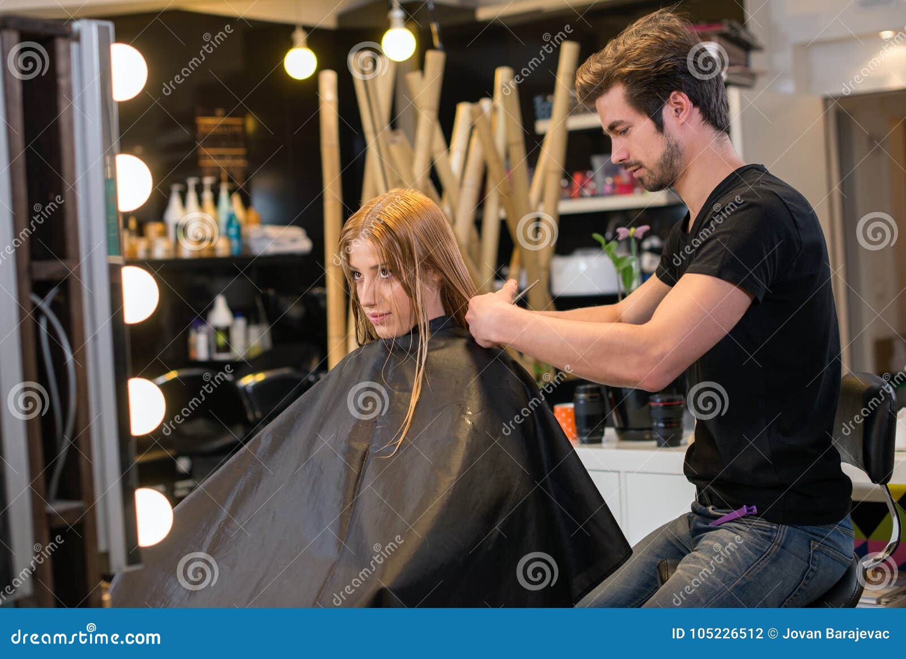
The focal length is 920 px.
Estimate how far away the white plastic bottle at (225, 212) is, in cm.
450.8
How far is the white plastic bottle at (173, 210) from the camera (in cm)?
440.2
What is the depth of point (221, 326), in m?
4.49
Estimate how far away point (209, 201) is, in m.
4.45
